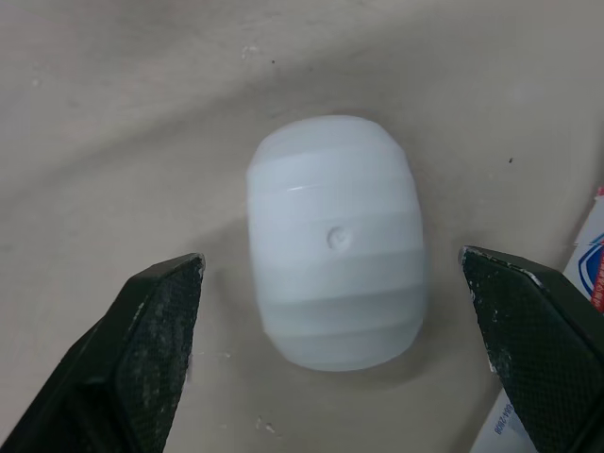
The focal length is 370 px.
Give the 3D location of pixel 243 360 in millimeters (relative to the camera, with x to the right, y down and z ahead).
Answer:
(-16, 35, 98)

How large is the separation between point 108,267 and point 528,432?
10.9 centimetres

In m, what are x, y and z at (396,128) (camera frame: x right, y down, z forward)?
(0.026, -0.027, 0.103)

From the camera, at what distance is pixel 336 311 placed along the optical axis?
3.12 inches

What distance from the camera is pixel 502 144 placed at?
10.1 cm

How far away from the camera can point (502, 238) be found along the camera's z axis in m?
0.099

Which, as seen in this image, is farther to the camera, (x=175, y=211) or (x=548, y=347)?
(x=175, y=211)

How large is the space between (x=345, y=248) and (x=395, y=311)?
0.70 inches

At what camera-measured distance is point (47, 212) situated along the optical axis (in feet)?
0.352

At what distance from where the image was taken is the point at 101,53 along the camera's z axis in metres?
0.110

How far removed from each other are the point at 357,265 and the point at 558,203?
63mm

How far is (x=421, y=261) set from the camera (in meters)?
0.083

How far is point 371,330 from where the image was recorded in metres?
0.080

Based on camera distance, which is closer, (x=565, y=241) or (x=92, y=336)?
(x=92, y=336)

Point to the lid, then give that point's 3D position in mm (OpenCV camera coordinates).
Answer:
[334,311], at (7, 18, 79)

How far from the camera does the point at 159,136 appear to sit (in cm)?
10.8

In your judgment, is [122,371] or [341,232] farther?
[341,232]

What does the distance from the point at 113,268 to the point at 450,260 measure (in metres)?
0.094
